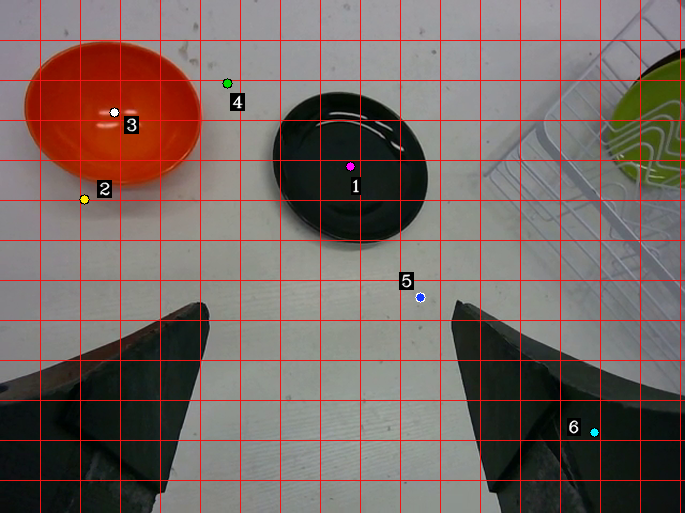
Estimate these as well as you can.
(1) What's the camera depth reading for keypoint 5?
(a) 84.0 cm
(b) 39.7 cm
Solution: (b)
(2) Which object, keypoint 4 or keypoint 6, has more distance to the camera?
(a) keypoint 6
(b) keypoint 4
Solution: (b)
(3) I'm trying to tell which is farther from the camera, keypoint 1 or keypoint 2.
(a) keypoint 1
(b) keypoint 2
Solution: (a)
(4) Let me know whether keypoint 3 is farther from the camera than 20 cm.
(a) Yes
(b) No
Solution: (a)
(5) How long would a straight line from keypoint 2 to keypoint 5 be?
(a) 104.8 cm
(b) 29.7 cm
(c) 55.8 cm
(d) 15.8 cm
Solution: (b)
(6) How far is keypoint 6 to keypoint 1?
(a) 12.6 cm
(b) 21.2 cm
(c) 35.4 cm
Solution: (c)
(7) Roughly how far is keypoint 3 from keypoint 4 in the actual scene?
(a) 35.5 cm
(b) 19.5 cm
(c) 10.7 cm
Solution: (c)
